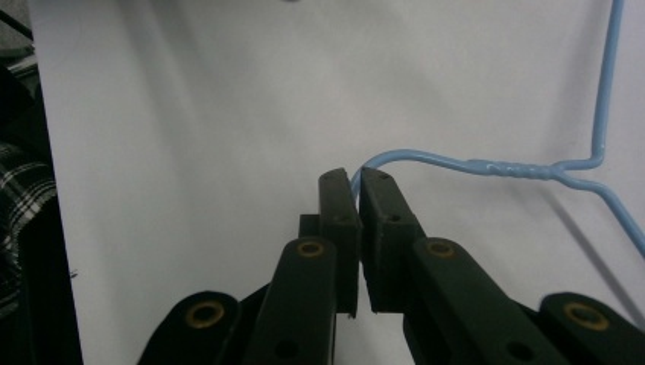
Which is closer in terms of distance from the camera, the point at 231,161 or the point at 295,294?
the point at 295,294

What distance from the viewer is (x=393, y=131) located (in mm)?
159

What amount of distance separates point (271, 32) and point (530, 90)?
0.451 feet

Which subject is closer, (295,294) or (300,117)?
(295,294)

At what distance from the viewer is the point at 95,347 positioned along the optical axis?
0.138 m

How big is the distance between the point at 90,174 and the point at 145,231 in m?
0.044

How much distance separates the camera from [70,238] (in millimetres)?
154

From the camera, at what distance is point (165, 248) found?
0.149 meters

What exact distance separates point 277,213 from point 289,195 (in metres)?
0.010

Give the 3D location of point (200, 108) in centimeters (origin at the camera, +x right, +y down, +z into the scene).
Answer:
(-6.3, -3.9, 17.1)

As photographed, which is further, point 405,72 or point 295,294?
point 405,72

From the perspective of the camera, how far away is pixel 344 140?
16.0 centimetres

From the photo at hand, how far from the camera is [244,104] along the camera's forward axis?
0.170 metres

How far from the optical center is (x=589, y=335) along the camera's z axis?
0.162 feet

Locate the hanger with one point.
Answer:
[428,158]

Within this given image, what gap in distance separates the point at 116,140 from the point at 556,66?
226mm

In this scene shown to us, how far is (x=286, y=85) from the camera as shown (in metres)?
0.172

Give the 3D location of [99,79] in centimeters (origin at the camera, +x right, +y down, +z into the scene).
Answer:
(-12.2, -5.7, 18.1)
